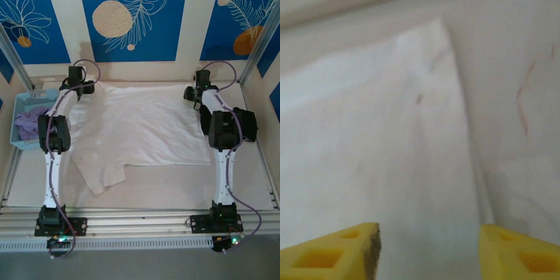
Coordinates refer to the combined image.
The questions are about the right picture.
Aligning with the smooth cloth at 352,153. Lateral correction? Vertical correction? Left by 0.042 meters, then up by 0.008 meters.
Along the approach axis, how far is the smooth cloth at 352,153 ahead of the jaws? 0.050 meters.
